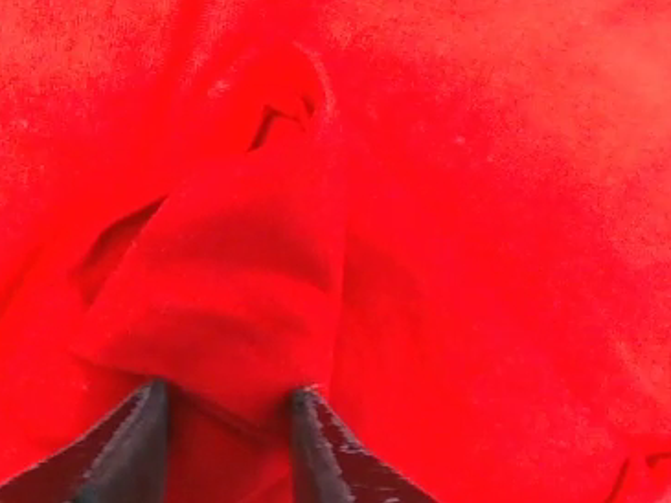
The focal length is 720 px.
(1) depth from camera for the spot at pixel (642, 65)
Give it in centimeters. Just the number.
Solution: 18.9
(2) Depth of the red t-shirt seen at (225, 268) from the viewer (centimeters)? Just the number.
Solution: 14.2
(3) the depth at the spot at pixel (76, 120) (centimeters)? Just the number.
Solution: 14.1
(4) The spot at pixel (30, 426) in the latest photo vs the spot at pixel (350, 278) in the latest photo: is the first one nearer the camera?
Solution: Yes.
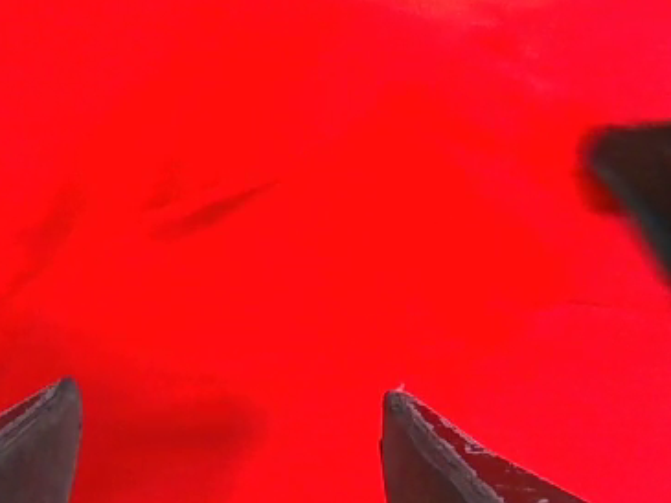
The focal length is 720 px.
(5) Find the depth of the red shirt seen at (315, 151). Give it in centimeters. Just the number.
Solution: 25.8
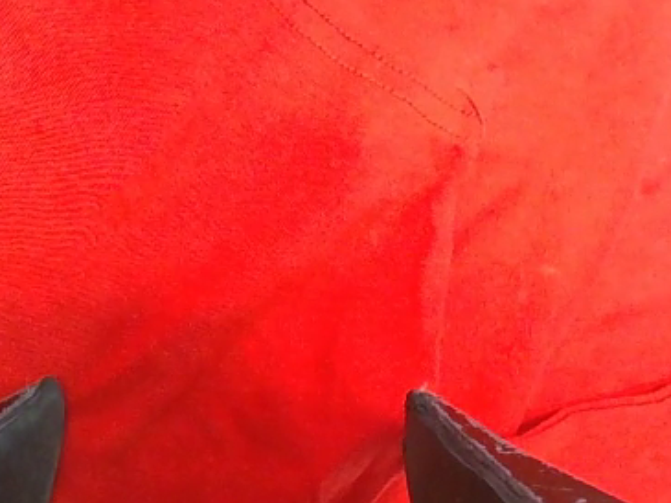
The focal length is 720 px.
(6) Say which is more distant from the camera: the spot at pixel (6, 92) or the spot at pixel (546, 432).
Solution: spot at pixel (546, 432)
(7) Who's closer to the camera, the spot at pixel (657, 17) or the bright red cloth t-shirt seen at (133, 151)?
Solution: bright red cloth t-shirt seen at (133, 151)
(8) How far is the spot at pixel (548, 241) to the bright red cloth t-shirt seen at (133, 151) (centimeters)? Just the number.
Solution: 11.9
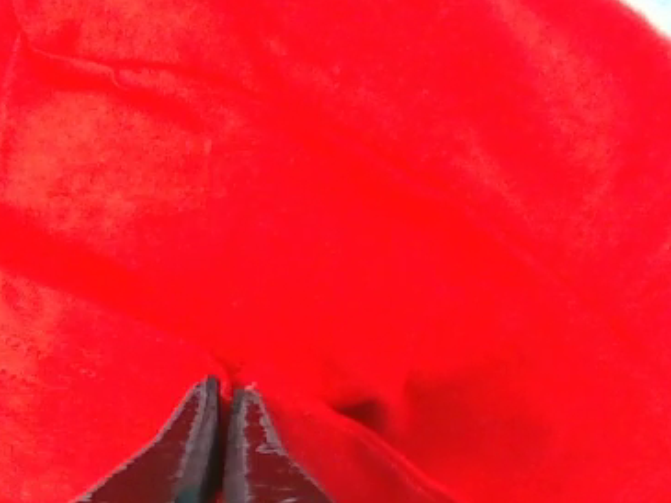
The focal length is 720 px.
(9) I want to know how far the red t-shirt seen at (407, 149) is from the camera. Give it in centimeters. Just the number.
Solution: 18.1
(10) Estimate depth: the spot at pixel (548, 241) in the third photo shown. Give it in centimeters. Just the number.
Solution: 20.9
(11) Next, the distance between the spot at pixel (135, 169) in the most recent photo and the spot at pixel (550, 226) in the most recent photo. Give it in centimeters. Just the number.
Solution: 10.2
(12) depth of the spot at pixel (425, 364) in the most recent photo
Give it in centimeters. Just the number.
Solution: 18.1
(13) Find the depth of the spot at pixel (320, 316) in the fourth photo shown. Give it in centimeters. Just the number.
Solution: 17.8
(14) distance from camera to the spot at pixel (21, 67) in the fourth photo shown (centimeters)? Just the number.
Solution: 16.6
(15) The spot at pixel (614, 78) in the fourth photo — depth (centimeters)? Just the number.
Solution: 18.8
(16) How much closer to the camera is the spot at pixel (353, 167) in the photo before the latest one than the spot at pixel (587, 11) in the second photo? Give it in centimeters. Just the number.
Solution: 17.6
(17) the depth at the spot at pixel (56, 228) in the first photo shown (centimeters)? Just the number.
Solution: 13.9
